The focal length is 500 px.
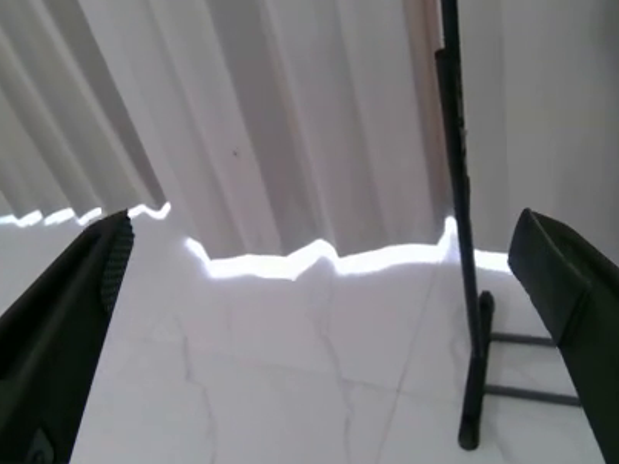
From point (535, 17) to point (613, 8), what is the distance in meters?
0.12

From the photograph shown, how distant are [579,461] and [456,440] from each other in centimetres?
21.6

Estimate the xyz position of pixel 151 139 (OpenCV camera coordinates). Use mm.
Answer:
(-438, -255, 1352)

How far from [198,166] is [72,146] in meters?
0.70

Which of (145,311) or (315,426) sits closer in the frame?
(315,426)

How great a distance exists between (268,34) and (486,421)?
964 millimetres

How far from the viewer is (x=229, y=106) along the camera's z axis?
1227 mm

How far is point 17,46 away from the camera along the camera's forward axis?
152.7 cm

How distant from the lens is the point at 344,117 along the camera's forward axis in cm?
125.1

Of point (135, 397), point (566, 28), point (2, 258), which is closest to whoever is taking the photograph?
point (566, 28)

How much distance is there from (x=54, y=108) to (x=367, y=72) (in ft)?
3.75

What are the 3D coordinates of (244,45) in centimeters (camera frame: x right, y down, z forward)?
(-15.2, -42.9, 114.8)

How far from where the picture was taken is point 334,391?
1.17 m

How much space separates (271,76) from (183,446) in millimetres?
901

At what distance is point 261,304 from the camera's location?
142.0cm

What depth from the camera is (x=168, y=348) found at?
4.508ft

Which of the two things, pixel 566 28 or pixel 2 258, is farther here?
pixel 2 258

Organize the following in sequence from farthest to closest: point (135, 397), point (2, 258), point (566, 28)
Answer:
point (2, 258) → point (135, 397) → point (566, 28)

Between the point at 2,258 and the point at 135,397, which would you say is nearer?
the point at 135,397

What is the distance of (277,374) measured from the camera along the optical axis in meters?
1.24

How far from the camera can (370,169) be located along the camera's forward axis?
1346 mm

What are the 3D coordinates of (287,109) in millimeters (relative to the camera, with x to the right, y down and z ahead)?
(-59, -307, 1263)

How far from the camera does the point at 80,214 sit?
78.05 inches
